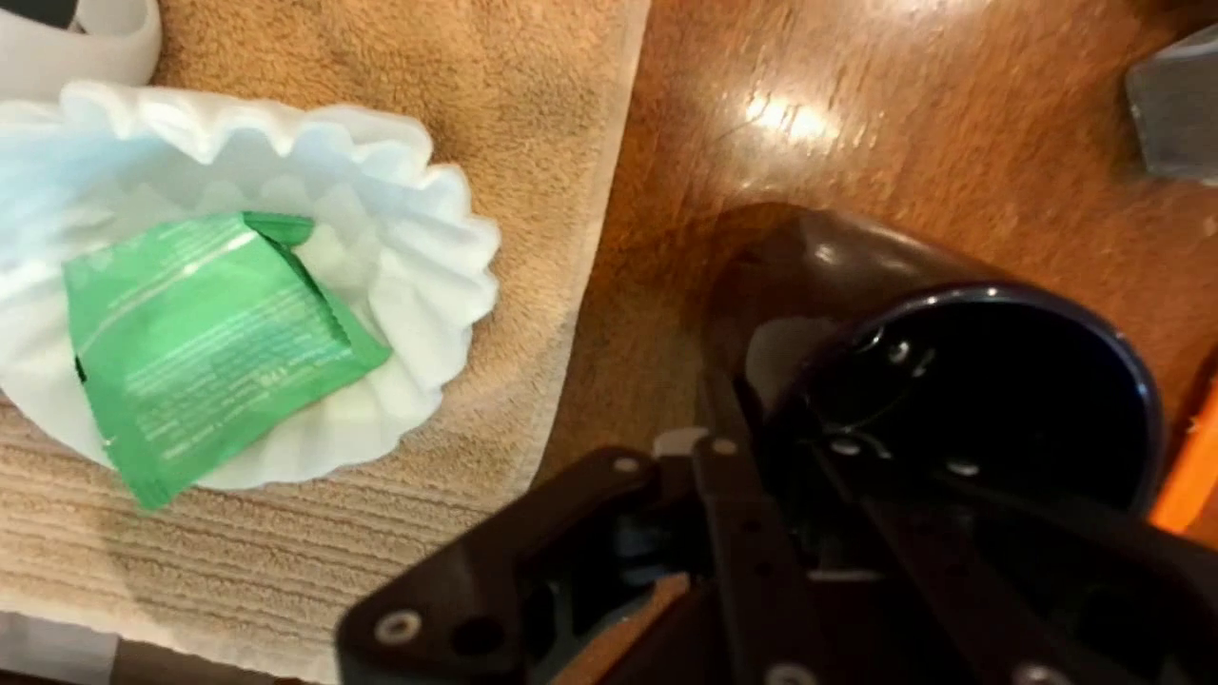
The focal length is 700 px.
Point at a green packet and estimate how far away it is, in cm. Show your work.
Position in the image: (219, 333)
Endpoints: (89, 401), (305, 268)
Size in the image = sqrt((305 - 89)^2 + (401 - 268)^2) = 254 px
Real size: about 8.3 cm
Distance = focal length * real size / size in the image = 700 * 8.3 / 254 = 22.9 cm
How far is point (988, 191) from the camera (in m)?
0.26
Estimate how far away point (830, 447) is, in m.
0.13
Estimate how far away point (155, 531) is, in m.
0.28
